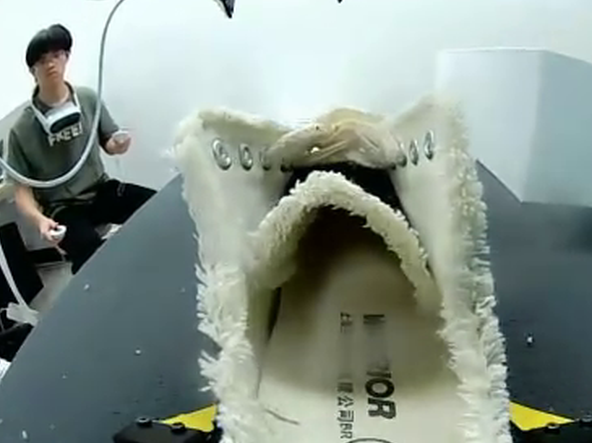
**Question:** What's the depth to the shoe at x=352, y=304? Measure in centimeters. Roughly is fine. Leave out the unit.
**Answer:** 12

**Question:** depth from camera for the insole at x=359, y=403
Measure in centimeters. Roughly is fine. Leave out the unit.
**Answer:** 9

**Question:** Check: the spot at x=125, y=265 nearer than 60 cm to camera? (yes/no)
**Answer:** Yes

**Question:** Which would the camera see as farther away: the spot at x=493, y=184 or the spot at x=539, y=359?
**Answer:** spot at x=493, y=184

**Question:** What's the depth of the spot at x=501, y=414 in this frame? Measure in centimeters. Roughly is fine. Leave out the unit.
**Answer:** 6

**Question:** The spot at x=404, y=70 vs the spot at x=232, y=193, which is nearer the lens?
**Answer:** spot at x=232, y=193

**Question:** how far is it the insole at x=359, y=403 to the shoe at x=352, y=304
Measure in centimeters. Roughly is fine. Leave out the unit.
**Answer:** 4

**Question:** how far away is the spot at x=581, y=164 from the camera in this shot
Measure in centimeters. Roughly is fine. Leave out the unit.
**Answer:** 22

